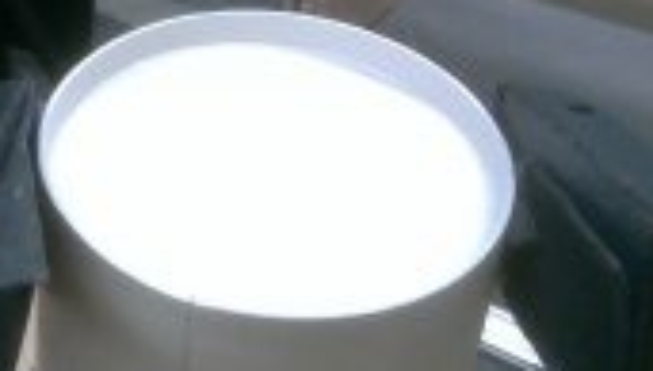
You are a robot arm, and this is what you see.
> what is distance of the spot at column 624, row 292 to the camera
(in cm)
About 7.8cm.
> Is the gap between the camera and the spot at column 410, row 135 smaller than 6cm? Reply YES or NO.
NO.
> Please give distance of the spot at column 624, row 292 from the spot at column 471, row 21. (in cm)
About 221.8cm.
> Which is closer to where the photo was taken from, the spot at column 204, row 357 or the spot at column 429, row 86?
The spot at column 204, row 357.
